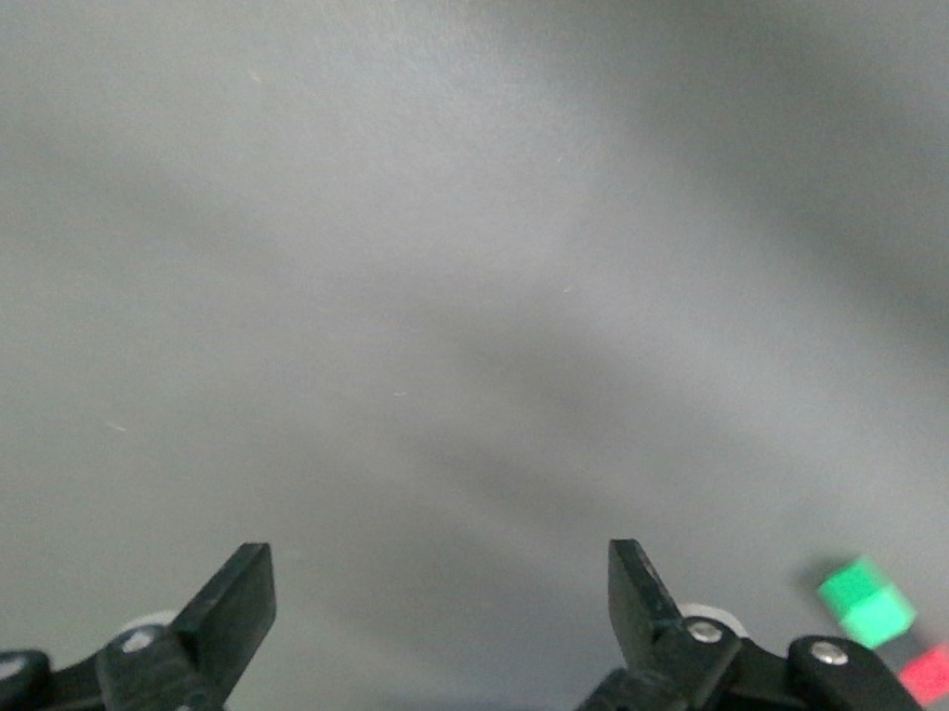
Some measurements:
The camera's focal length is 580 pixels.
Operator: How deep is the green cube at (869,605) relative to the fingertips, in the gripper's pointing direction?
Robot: Around 252 mm forward.
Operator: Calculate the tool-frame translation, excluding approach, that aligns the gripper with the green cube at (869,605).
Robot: The gripper should go 303 mm to the right and 143 mm down.
